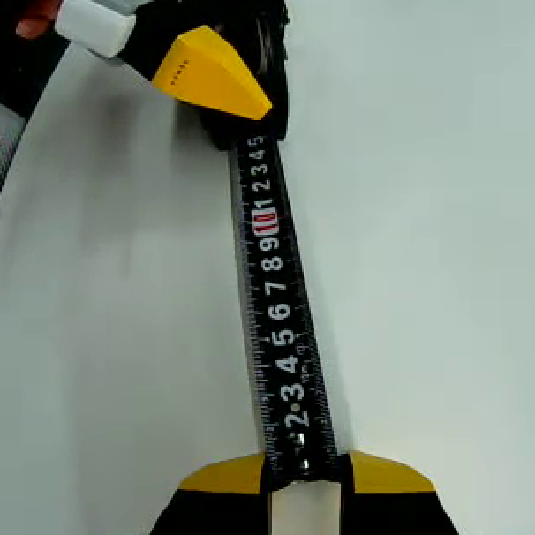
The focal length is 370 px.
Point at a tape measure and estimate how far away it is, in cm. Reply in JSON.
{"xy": [286, 371], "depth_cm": 11.9}
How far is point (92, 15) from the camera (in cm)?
11.0
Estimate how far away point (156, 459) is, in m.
0.131
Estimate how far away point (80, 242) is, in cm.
17.4
